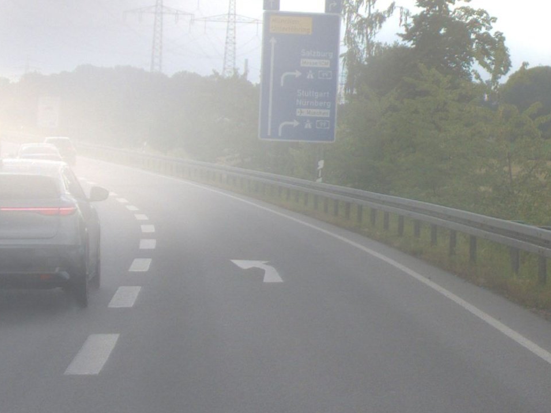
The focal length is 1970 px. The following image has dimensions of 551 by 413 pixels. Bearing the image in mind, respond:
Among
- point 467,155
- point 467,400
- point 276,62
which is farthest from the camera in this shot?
point 276,62

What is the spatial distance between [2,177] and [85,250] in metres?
1.03

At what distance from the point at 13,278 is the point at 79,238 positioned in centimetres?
72

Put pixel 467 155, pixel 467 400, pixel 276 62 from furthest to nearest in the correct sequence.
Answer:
1. pixel 276 62
2. pixel 467 155
3. pixel 467 400

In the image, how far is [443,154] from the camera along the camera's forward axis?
65.2m

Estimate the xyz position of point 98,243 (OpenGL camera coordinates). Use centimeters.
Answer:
(-166, -35, -1849)

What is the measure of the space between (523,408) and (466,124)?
5369cm

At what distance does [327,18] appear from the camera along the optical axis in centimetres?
7057

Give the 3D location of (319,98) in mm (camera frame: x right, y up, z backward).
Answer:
(1550, 3863, -70697)

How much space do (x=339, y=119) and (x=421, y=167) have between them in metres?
6.22

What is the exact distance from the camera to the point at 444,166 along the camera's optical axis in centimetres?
6454

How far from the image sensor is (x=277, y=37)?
231 feet

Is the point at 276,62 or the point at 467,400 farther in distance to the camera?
the point at 276,62

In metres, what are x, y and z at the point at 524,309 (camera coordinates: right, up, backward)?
(2.47, -1.02, -19.66)

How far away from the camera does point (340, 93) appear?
70.8 m

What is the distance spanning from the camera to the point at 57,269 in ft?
60.7

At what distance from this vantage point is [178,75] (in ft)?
231

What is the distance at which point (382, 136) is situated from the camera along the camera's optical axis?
76250 mm

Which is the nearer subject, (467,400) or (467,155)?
(467,400)

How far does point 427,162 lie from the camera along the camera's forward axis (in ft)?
219

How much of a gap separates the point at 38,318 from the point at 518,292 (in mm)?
6460

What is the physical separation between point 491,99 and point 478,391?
5319 centimetres
